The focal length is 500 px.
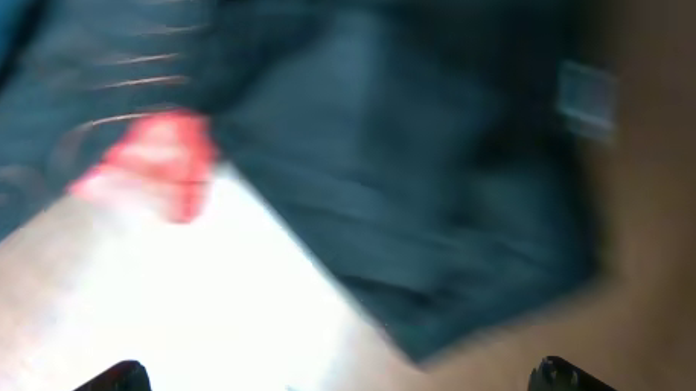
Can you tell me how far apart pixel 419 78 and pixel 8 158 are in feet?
0.536

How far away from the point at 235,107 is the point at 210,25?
3.0cm

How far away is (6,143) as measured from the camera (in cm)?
19.1

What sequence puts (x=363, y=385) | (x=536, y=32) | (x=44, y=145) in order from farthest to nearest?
(x=363, y=385) > (x=44, y=145) > (x=536, y=32)

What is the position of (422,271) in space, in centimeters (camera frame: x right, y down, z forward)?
(2.9, 3.0, 19.5)

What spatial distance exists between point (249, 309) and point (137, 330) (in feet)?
0.175

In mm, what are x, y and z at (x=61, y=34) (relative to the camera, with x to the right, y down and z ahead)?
(-102, -58, 176)

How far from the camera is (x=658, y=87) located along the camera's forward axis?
17.7 cm

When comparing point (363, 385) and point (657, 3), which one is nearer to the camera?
point (657, 3)

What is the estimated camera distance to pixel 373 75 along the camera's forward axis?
0.579ft

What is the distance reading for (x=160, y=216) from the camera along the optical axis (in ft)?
0.666

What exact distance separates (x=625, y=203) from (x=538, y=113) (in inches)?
1.97

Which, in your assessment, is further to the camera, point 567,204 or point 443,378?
point 443,378

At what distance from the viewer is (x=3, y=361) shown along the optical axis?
0.227 meters

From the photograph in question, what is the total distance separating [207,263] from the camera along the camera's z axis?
0.206m

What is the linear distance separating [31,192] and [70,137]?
0.033 m

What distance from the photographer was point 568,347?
200mm

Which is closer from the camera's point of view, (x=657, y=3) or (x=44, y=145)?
(x=657, y=3)

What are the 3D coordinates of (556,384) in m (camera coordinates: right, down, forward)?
(0.036, 0.032, 0.083)

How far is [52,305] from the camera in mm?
218

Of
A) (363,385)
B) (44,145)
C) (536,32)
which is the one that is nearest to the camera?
(536,32)

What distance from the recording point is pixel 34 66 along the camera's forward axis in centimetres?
18.0

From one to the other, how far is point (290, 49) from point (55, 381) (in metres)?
0.189
